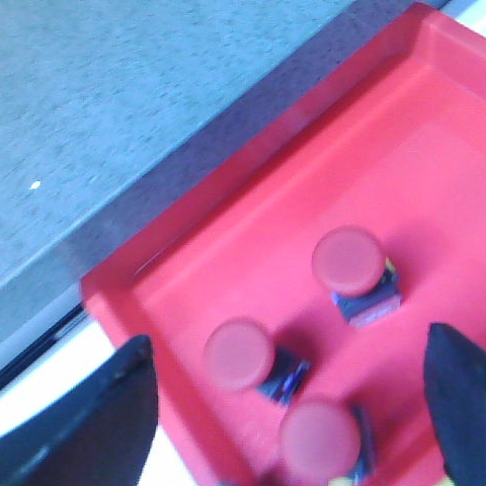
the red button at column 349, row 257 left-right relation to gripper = right
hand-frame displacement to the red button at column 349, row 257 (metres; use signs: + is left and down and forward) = [-0.030, 0.032, 0.137]
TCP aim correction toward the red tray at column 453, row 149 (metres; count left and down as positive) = [-0.112, -0.003]
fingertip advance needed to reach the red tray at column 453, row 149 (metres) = 0.246
